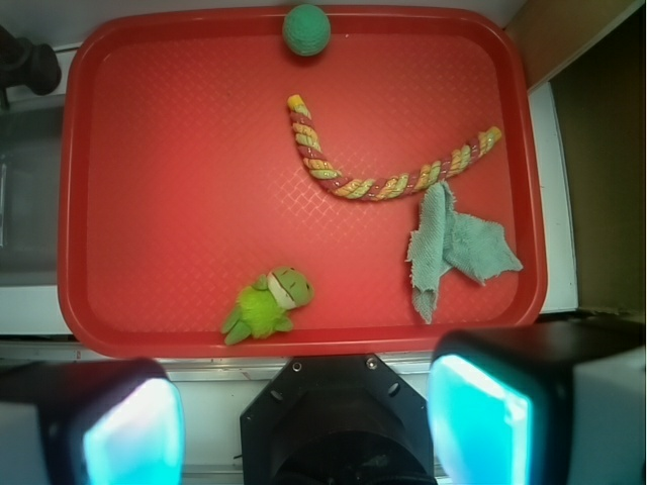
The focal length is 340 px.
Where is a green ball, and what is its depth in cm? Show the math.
Position in the image: (306, 30)
Edge pixels: (283, 30), (331, 30)
Apparent span = 331 - 283 = 48 px
Physical span ~ 4.4 cm
Distance = focal length * physical span / apparent span = 340 * 4.4 / 48 = 31.2 cm
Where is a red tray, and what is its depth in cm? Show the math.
Position in the image: (182, 153)
Edge pixels: (60, 188), (536, 173)
Apparent span = sqrt((536 - 60)**2 + (188 - 173)**2) = 476 px
Physical span ~ 44.1 cm
Distance = focal length * physical span / apparent span = 340 * 44.1 / 476 = 31.5 cm
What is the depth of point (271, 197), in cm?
30.6
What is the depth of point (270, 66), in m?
0.315
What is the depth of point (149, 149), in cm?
31.1
